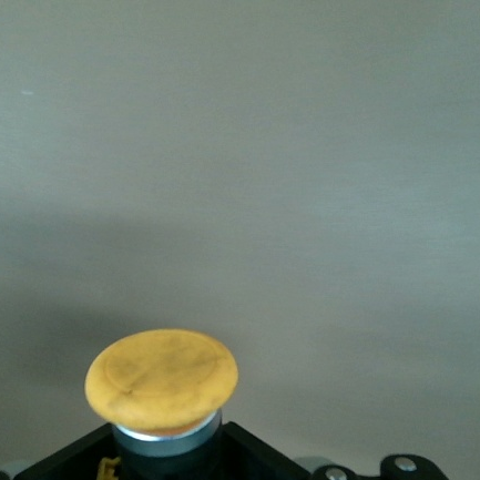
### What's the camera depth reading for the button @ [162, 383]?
Approximately 113 millimetres.

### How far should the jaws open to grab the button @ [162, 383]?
About 41 millimetres across.

